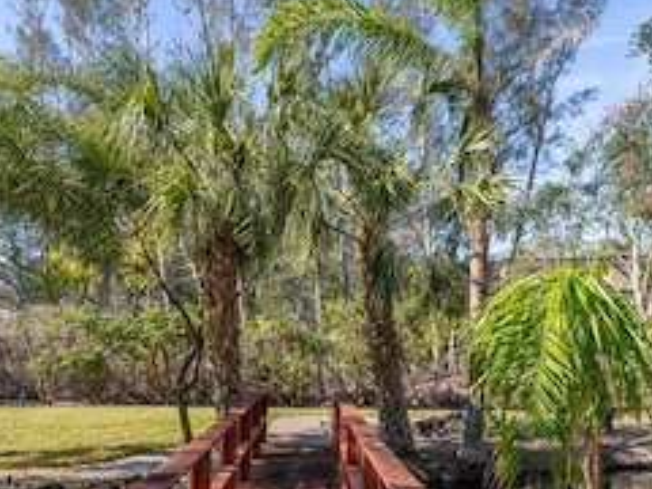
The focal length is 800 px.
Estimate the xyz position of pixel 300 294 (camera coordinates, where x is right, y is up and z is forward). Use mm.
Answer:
(-1153, -2206, 33380)

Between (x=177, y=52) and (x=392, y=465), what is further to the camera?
(x=177, y=52)

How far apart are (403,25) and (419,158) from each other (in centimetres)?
186

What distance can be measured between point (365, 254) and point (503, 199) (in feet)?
6.52

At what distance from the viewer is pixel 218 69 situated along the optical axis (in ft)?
33.6

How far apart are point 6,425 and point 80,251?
601 centimetres

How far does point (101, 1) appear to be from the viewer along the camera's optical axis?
3167 cm

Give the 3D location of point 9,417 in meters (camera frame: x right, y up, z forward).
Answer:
(-7.07, -3.83, 17.02)

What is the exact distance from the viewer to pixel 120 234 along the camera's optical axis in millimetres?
12111

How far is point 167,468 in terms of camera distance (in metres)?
3.89

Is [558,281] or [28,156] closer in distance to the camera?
[558,281]

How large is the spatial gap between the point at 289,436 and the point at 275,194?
4.26 meters

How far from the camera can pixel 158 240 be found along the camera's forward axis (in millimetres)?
10315

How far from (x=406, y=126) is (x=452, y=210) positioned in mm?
1346

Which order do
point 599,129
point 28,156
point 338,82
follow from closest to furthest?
1. point 28,156
2. point 338,82
3. point 599,129

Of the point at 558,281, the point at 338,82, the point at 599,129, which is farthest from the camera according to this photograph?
the point at 599,129

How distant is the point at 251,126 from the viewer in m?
10.2

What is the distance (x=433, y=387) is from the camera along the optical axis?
21.0m

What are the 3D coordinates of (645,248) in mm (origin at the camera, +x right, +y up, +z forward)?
(9331, -276, 24533)

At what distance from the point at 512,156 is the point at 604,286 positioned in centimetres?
2971

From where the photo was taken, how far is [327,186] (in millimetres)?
10513

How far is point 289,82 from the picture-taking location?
10.9 m
